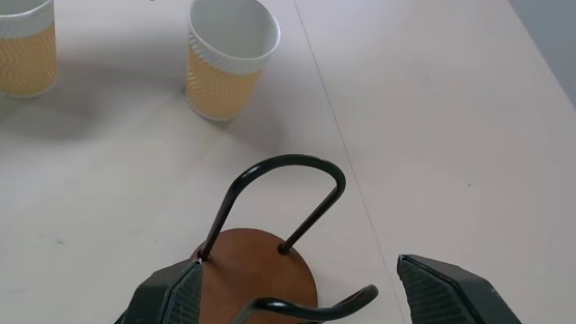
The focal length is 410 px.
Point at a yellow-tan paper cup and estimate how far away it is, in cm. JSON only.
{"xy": [233, 30], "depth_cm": 34.4}
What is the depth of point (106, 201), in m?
0.307
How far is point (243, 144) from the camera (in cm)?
36.4
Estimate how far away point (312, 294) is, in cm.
31.2
